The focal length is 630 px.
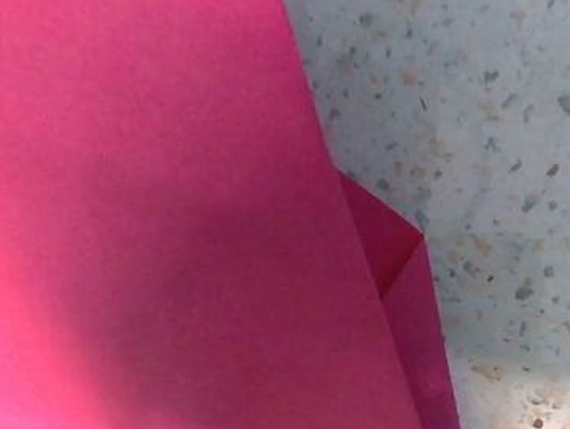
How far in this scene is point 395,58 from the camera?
11.1cm

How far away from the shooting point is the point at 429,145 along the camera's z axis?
11.2 centimetres

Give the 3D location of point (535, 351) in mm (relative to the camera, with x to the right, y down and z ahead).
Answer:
(48, 26, 116)

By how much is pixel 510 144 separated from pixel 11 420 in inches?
4.34

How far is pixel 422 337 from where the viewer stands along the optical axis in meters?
0.12

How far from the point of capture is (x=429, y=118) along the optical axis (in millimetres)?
112

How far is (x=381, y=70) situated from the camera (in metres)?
0.11

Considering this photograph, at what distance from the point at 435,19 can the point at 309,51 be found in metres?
0.02

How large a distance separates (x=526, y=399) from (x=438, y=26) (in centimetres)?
7.2

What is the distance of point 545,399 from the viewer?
11.7 centimetres

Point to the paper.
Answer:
(126,236)

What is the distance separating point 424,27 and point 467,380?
0.07 meters

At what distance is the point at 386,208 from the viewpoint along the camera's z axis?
0.11 m

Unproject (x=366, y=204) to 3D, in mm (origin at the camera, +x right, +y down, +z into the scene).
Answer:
(15, -2, 113)

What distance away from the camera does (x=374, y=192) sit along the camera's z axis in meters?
0.12
